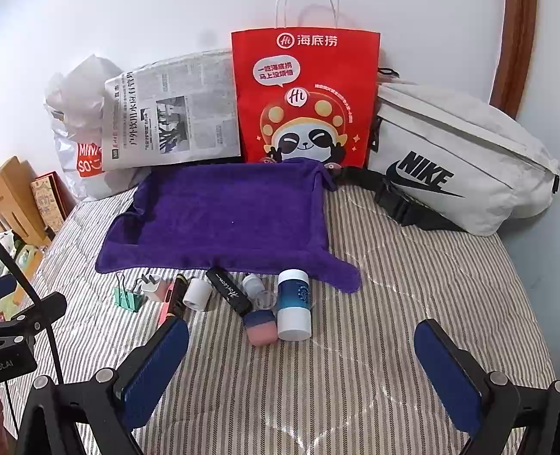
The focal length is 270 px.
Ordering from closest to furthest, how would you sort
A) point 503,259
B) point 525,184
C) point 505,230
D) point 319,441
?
point 319,441, point 525,184, point 503,259, point 505,230

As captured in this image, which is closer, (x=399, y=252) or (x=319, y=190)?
(x=399, y=252)

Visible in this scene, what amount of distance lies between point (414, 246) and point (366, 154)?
0.203 metres

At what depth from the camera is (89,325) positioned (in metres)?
0.291

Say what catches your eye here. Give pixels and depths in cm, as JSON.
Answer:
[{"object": "striped quilt", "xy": [404, 295], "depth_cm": 29.9}]

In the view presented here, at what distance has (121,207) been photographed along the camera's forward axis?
1.588ft

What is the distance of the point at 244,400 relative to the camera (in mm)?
224

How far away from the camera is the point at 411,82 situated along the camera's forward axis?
0.349 metres

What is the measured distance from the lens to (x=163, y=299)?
0.316 metres

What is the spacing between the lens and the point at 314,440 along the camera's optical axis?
0.190 metres

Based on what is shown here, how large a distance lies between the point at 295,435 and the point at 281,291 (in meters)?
0.156

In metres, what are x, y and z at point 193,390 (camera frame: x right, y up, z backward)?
(-0.096, -0.170, -0.232)

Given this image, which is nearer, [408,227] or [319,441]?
[319,441]

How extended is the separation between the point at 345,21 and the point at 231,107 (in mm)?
271

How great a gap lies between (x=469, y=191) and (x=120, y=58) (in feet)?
2.423

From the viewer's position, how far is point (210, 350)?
269 mm

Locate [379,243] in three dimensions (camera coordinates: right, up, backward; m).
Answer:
(0.145, -0.022, -0.367)

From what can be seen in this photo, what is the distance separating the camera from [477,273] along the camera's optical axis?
309mm
